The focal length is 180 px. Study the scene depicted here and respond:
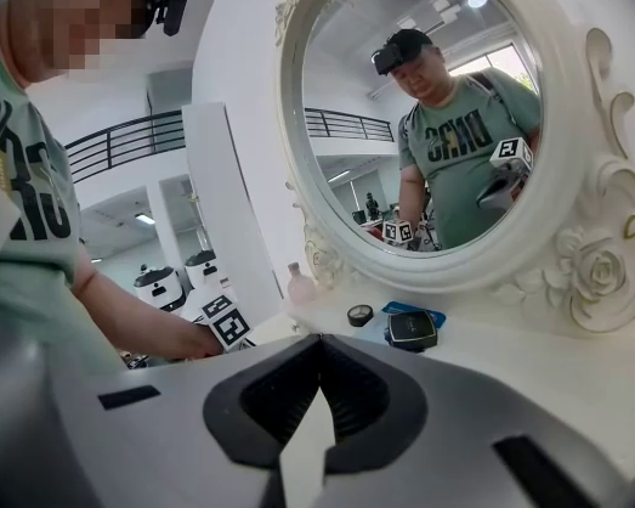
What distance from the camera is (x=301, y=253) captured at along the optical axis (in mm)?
643

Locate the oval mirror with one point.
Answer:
[436,111]

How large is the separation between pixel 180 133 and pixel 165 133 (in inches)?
11.10

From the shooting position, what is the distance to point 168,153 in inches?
93.76

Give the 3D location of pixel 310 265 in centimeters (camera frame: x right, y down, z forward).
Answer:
(-2.2, 3.4, 54.2)

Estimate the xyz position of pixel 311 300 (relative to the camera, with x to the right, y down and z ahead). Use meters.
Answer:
(-0.016, 0.127, 0.491)

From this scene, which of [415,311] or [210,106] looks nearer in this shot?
[415,311]

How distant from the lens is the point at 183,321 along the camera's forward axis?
27.7 cm

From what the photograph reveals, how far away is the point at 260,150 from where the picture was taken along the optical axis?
65.1 centimetres

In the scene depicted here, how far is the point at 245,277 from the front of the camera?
98.6 cm

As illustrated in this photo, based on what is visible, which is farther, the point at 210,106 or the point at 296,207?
the point at 210,106

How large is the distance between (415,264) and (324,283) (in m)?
0.29

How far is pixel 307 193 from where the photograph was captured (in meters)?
0.43

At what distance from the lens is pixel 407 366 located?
0.07 meters

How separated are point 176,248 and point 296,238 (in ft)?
9.51

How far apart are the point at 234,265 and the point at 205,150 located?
671 mm

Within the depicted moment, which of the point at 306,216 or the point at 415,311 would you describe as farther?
the point at 306,216

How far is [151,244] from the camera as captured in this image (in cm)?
294.2
